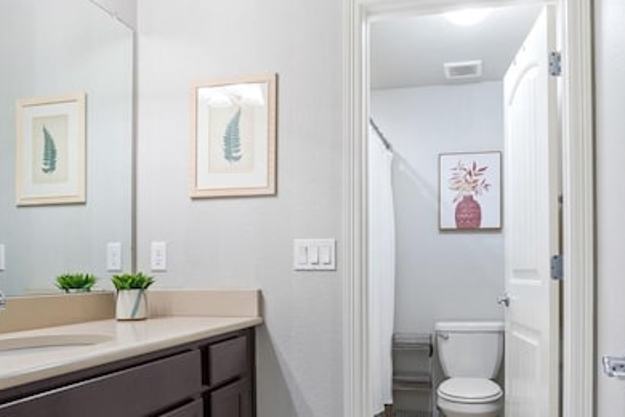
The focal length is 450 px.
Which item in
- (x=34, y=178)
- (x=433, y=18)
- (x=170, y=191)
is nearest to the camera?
(x=34, y=178)

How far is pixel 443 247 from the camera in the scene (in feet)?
9.93

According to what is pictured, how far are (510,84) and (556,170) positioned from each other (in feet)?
2.44

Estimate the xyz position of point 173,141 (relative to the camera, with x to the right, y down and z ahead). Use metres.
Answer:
(-0.57, -0.27, 2.03)

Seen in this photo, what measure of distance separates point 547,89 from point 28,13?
1.84 metres

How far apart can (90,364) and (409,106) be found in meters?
2.71

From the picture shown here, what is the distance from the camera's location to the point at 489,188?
9.75 feet

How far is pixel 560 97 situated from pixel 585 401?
3.52ft

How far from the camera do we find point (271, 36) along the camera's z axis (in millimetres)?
1910

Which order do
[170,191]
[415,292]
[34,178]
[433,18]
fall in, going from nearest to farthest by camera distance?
[34,178] → [170,191] → [433,18] → [415,292]

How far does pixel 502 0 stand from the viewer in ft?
5.36

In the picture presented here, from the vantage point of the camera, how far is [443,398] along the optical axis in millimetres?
2236

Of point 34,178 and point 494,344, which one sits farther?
point 494,344

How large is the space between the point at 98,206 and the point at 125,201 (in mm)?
115

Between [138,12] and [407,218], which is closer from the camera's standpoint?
[138,12]

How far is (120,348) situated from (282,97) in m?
1.13

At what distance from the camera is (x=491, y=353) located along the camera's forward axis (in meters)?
2.59

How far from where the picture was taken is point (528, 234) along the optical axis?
70.5 inches

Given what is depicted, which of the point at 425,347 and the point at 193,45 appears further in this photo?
the point at 425,347

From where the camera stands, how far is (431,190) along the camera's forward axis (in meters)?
3.10

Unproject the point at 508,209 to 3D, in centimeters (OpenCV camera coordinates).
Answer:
(97, 1, 211)

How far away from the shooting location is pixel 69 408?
3.27 feet

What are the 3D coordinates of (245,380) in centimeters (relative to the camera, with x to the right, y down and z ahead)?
(-25, 66, 168)
